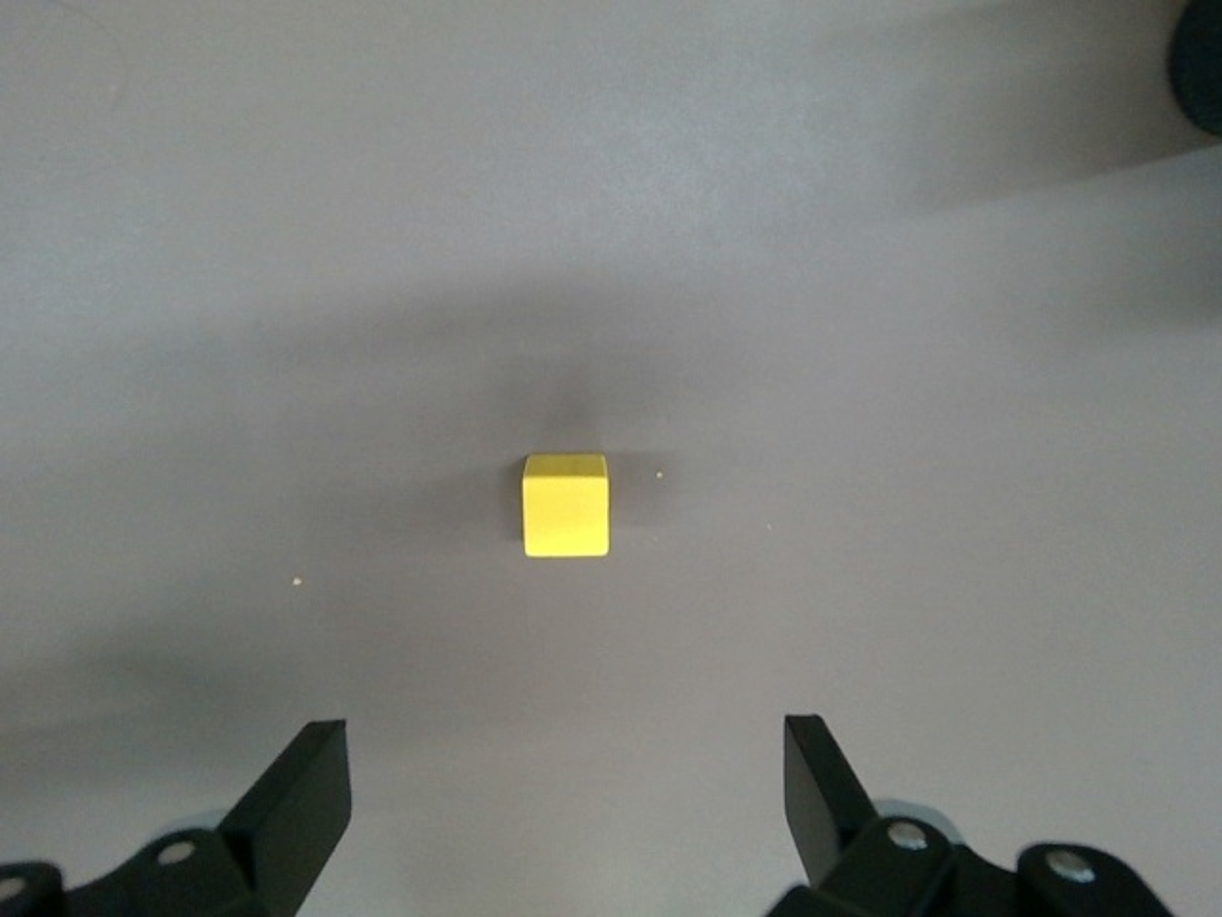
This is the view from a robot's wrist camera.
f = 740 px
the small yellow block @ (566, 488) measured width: 2 inches
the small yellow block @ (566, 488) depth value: 17 inches
